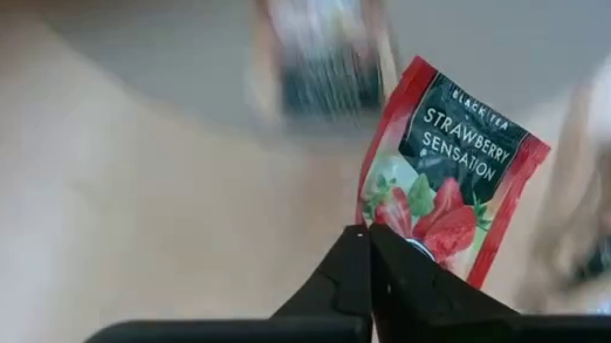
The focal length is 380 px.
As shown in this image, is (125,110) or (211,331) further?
(125,110)

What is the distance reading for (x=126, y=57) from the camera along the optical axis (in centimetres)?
14.8

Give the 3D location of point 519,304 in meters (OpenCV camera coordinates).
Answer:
(0.094, 0.059, 0.162)

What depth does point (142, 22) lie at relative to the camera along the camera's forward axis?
0.149 meters

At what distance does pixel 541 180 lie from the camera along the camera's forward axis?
0.163 metres

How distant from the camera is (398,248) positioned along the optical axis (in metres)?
0.085

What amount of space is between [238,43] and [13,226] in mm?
107

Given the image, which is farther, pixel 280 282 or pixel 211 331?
pixel 280 282

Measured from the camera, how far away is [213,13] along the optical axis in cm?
15.1

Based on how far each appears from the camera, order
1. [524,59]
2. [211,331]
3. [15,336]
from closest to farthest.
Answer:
1. [211,331]
2. [15,336]
3. [524,59]

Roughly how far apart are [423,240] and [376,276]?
5.3cm

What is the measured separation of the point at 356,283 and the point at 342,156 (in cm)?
9.0

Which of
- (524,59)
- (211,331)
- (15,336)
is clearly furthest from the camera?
(524,59)

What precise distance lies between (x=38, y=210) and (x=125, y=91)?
54 mm

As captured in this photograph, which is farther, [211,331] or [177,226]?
[177,226]

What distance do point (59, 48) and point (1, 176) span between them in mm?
51

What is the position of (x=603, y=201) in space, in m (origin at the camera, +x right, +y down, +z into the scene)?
(0.136, 0.014, 0.164)

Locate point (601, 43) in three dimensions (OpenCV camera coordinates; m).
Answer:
(0.138, -0.060, 0.167)

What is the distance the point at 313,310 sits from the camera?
0.060 meters

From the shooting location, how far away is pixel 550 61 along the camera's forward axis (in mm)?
164

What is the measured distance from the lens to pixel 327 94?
154mm

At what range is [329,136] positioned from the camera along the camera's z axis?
0.506ft

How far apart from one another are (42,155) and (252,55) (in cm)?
8.6
